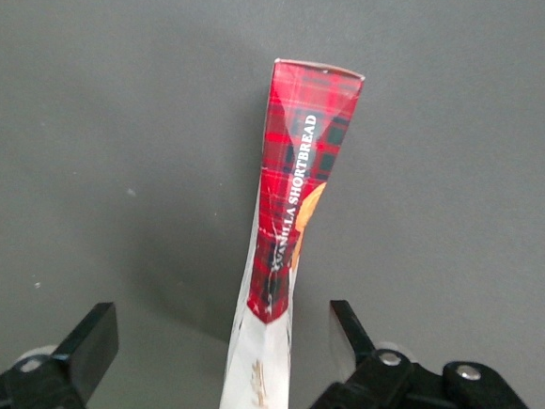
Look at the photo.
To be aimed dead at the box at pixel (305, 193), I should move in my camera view up.
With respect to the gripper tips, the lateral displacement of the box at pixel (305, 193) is 3.9 centimeters right.
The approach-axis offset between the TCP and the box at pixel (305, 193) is 1.3 centimeters.
